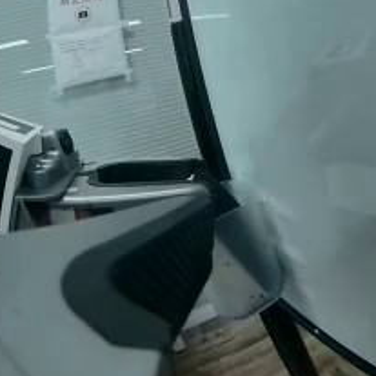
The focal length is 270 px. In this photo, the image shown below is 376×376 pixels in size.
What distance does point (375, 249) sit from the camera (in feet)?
0.41

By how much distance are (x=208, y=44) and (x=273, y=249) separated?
0.19 m

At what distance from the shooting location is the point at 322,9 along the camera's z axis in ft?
0.29

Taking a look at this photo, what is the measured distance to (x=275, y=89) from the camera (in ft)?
0.49

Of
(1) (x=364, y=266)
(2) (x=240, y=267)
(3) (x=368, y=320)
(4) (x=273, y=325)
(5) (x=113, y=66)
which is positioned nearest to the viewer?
(1) (x=364, y=266)

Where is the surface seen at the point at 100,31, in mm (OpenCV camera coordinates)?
(-441, -651, 1175)

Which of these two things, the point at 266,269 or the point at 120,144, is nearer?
the point at 266,269

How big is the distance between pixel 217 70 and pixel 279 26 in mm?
105

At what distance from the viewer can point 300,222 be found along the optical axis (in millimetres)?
186

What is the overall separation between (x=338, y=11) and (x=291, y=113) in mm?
69

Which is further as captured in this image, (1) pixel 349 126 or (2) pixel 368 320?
(2) pixel 368 320

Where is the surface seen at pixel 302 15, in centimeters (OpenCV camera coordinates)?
(4.8, -7.7, 10.1)

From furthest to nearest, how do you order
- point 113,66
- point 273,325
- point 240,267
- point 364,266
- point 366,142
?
point 113,66, point 273,325, point 240,267, point 364,266, point 366,142

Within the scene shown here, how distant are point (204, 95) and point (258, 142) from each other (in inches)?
3.98

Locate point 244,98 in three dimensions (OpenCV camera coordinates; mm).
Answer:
(39, -63, 194)

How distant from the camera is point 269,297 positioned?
23.6 centimetres

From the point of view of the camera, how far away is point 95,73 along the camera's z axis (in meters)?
1.22

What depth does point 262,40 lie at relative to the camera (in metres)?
0.14

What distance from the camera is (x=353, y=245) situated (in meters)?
0.14

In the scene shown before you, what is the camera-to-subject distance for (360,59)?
0.08m

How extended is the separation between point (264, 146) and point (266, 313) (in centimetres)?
25.5

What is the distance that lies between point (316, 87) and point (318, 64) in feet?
0.04

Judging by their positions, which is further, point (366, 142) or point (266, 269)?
point (266, 269)
